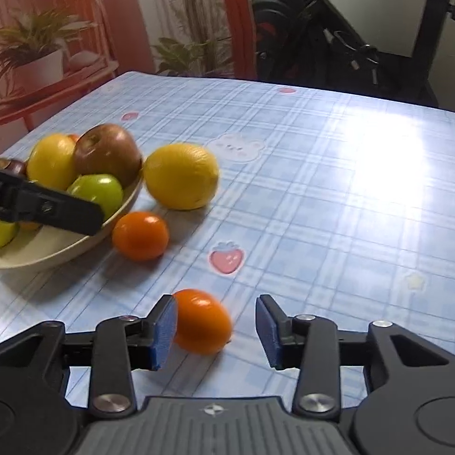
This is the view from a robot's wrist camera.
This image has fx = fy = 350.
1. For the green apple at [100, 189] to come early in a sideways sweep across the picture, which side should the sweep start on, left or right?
left
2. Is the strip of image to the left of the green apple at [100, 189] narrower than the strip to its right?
yes
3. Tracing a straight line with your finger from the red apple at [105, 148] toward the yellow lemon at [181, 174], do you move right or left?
right
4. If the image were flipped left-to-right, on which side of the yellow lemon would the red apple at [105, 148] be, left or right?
right
